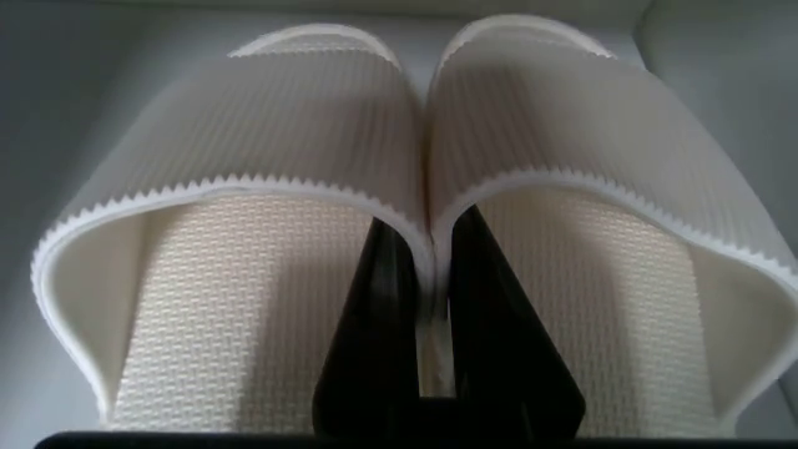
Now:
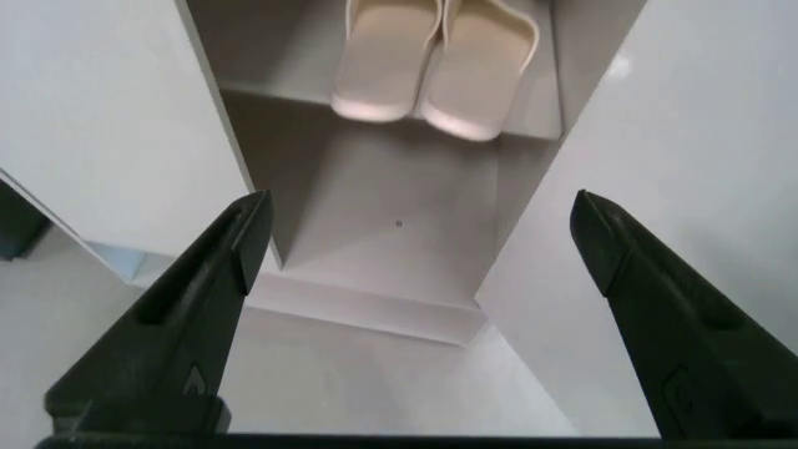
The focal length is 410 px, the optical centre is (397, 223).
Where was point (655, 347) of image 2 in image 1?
on the gripper
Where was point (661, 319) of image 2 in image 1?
on the gripper
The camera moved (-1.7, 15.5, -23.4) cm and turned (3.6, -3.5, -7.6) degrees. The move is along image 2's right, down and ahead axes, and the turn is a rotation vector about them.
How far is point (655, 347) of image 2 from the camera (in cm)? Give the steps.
Match in image 1: it moves with the camera, so can't triangulate
Estimated depth ≈ 9.1 cm
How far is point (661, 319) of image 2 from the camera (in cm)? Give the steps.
Match in image 1: it moves with the camera, so can't triangulate
Estimated depth ≈ 8.8 cm
